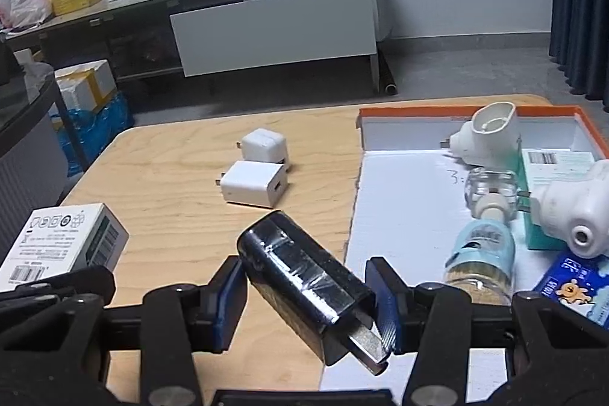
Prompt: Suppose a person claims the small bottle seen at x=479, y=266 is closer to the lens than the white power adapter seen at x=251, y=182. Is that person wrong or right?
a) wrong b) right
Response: b) right

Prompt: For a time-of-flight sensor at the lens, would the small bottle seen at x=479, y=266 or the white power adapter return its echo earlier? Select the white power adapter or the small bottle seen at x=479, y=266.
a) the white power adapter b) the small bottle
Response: b) the small bottle

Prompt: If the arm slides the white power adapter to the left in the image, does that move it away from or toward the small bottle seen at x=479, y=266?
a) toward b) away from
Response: b) away from

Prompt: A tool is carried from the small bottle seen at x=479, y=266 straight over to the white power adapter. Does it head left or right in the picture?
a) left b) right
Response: a) left

